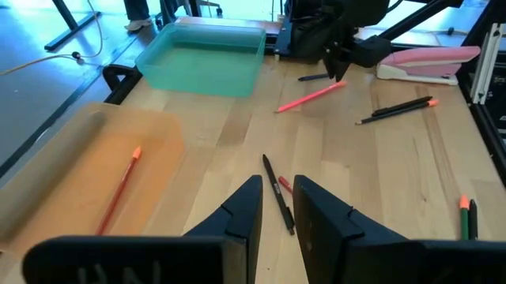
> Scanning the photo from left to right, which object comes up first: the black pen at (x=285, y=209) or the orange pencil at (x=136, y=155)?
the orange pencil
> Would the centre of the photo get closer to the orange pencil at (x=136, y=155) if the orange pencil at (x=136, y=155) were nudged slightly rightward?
yes
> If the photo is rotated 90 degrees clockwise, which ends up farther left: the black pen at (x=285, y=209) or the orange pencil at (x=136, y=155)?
the black pen
